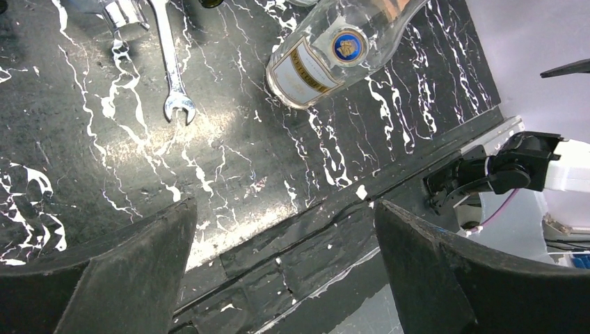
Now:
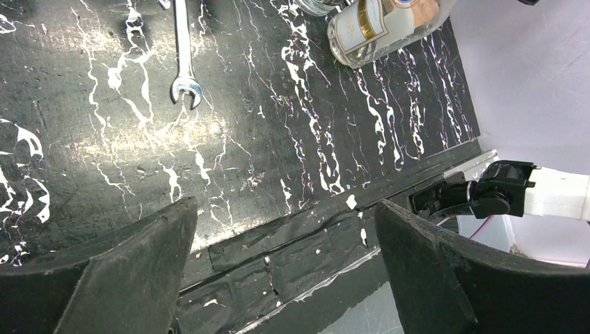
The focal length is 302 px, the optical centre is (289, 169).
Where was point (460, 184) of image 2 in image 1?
[479, 160]
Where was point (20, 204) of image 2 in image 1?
[39, 238]
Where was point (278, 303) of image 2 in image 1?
[294, 301]
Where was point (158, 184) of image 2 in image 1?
[163, 202]
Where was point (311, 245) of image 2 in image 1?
[322, 241]
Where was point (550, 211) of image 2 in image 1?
[574, 187]
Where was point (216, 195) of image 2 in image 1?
[220, 205]
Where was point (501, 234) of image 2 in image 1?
[532, 204]
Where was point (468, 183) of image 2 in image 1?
[486, 159]
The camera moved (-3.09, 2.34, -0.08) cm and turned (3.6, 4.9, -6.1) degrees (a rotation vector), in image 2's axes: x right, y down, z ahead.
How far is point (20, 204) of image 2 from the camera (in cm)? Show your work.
In image 1: (39, 238)
Lens distortion: small
Corrected for the turn = (39, 238) rotated by (-3.6, -4.9, 6.1) degrees = (-20, 234)
Disparity in x = -20 - 20 = -40 px
Pixels from centre = -20 - 289 = -309 px
Depth = (focal length * move right - pixels from centre * move ahead) / disparity = (302 * (-3.09) - (-309) * (-0.08)) / (-40) = (-933.18 - 24.72) / (-40) = -957.9 / (-40) = 23.9 cm
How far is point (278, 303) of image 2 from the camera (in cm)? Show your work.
In image 1: (294, 301)
Lens distortion: small
Corrected for the turn = (294, 301) rotated by (-3.6, -4.9, 6.1) degrees = (252, 323)
Disparity in x = 252 - 278 = -26 px
Pixels from centre = 252 - 289 = -37 px
Depth = (focal length * move right - pixels from centre * move ahead) / disparity = (302 * (-3.09) - (-37) * (-0.08)) / (-26) = (-933.18 - 2.96) / (-26) = -936.14 / (-26) = 36.0 cm
